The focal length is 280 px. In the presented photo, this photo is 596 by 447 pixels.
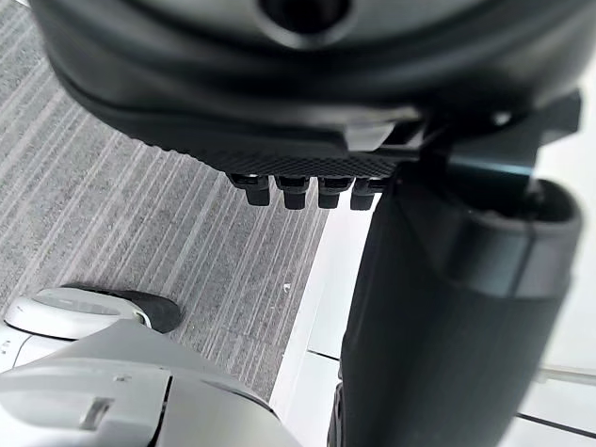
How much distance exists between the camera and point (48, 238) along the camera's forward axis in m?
0.499

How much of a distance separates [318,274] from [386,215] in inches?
23.11

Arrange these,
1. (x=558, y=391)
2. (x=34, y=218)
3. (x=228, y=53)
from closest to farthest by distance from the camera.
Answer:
(x=228, y=53)
(x=558, y=391)
(x=34, y=218)

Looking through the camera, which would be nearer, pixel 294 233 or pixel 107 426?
pixel 107 426

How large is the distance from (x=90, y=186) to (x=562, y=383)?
2.273 feet

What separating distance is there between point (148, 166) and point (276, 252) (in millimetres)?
315

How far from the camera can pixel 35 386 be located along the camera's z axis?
90 millimetres

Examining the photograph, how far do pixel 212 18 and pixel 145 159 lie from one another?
2.023ft

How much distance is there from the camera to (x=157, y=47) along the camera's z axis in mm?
52

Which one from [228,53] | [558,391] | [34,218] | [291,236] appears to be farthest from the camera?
[291,236]

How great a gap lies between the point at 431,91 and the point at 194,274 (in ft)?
1.934

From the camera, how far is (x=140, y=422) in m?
0.081

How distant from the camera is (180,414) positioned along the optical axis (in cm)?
8.7

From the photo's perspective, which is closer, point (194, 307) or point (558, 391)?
point (558, 391)

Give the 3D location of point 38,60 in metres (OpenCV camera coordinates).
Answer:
(-0.481, -0.301, 0.545)

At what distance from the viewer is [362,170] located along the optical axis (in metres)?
0.077

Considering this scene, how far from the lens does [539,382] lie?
201mm

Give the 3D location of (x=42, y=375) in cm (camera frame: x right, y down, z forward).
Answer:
(-8.7, 5.2, 9.6)

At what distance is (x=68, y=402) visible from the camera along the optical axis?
85 mm

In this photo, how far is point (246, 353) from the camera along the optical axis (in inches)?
23.01

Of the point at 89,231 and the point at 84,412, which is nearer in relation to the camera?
the point at 84,412

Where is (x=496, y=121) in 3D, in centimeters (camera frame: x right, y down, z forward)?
(3.7, -1.9, 5.1)

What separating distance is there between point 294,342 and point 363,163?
0.593 metres
